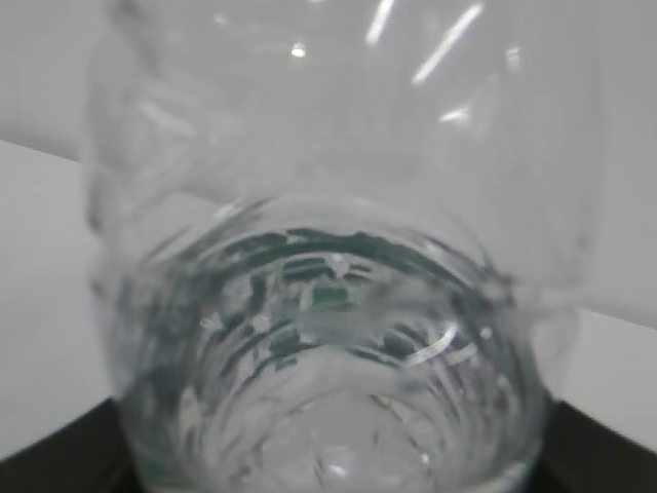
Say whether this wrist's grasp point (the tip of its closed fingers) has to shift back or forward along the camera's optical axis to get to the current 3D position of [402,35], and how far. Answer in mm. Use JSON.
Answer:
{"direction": "forward", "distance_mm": 203}

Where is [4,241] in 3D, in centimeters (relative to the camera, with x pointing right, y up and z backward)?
(-26.9, -1.2, -41.8)

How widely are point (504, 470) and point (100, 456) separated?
58 mm

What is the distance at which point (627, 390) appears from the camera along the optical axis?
0.344 m

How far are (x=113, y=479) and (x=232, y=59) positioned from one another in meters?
0.319

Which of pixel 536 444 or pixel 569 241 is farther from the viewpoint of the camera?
pixel 569 241

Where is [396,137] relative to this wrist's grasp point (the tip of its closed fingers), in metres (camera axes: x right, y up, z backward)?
(0.048, 0.090, -0.236)

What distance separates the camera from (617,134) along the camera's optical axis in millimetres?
376

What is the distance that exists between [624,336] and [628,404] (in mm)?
78

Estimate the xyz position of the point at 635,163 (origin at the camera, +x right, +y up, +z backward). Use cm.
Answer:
(22.9, 4.8, -38.1)

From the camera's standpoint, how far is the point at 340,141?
359 mm

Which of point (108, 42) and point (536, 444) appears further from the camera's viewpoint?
point (108, 42)

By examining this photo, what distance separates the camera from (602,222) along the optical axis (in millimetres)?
410

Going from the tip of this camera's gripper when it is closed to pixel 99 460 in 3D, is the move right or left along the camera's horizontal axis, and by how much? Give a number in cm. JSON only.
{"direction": "left", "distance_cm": 2.8}

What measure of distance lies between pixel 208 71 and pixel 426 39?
147mm

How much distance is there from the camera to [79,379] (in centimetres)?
30.4

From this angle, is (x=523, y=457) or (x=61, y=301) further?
(x=61, y=301)

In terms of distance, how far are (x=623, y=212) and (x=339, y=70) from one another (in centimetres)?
25.1

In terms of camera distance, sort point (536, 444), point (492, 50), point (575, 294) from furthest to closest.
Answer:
1. point (575, 294)
2. point (492, 50)
3. point (536, 444)

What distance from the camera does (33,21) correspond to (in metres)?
0.520

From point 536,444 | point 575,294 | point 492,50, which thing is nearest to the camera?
point 536,444

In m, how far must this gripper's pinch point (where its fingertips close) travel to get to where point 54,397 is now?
0.242

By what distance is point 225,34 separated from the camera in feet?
1.095

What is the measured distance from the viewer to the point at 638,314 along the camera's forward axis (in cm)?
43.4

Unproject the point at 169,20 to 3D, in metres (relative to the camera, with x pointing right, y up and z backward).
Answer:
(-0.106, 0.136, -0.333)

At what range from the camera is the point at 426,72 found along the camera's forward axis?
13.24 inches

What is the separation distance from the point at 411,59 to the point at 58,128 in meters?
0.438
